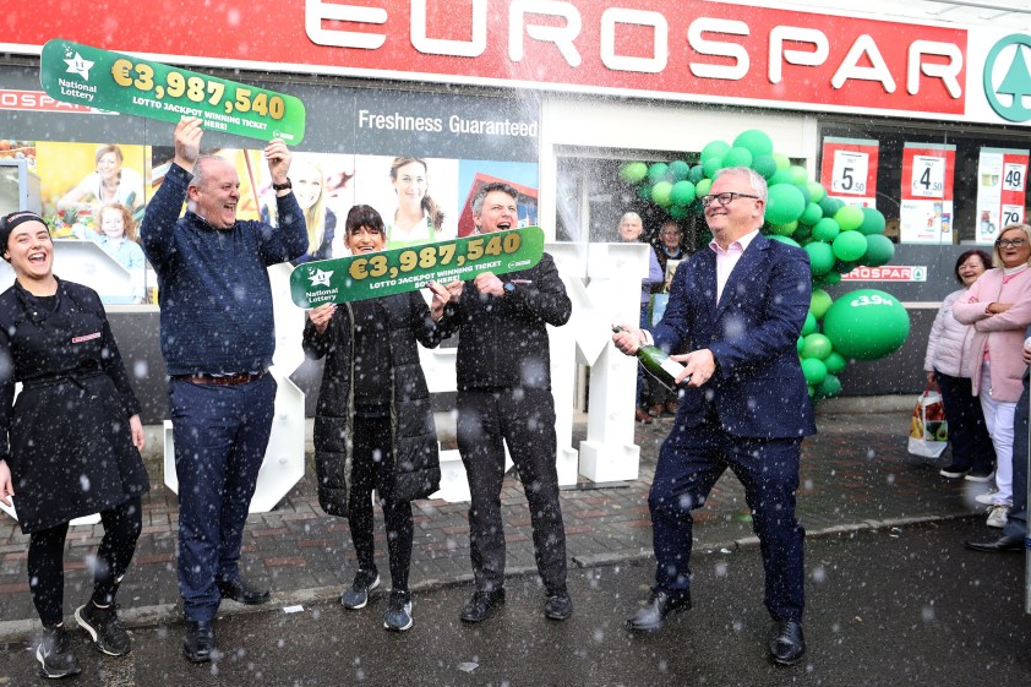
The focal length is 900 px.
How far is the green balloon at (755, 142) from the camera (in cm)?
796.9
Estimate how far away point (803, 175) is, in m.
7.988
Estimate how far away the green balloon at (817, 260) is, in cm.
781.6
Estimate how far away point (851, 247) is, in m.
7.789
